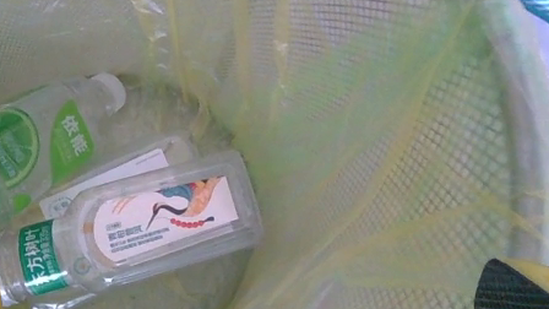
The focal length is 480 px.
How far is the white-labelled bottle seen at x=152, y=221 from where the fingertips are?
17.6 centimeters.
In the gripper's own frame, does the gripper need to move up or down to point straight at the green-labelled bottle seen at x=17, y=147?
Down.
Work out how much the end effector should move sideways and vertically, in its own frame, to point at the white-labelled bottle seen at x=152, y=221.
Left: 4.5 centimeters, then down: 9.9 centimeters.
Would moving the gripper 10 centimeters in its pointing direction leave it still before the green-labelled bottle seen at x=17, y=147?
Yes.
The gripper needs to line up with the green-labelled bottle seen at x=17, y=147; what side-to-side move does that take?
Left: 12.3 centimeters.
